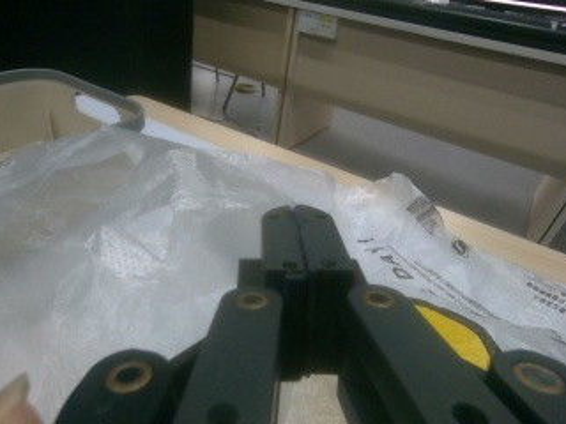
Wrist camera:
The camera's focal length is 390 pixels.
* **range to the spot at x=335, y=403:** 24 cm
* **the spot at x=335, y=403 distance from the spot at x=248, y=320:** 21 cm
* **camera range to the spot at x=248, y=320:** 6 cm
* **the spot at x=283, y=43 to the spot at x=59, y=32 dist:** 92 cm
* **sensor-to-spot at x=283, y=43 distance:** 171 cm
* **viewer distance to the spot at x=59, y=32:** 114 cm
